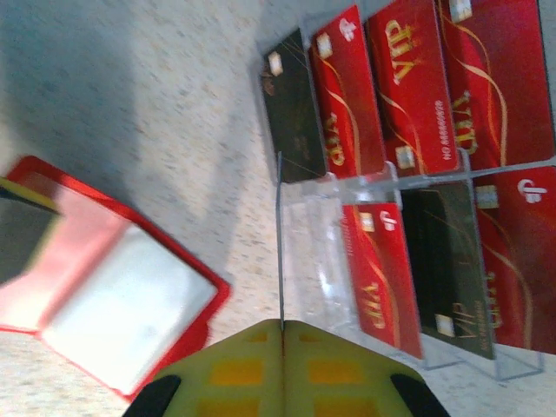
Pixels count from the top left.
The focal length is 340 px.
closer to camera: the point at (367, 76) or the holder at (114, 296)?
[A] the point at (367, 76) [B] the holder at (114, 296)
A
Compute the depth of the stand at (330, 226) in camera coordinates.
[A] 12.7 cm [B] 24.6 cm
B
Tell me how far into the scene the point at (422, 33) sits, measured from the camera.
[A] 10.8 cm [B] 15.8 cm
B
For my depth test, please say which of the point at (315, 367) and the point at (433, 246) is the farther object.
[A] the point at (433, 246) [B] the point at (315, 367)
A
